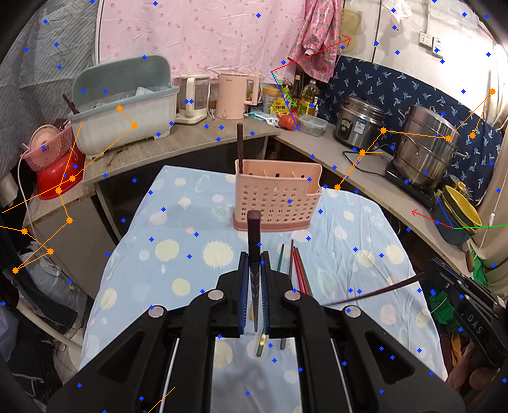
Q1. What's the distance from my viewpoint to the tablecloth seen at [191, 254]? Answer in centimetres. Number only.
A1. 37

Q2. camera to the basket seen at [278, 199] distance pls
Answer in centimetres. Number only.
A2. 39

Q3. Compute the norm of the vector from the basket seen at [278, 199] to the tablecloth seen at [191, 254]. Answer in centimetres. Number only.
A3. 21

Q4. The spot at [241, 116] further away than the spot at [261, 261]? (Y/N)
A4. Y.

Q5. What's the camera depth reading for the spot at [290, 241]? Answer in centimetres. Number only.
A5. 43

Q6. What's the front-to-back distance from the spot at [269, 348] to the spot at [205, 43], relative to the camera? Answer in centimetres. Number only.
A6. 42

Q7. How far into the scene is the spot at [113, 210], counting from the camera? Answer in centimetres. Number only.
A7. 71

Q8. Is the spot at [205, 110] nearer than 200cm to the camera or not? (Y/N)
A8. Y.

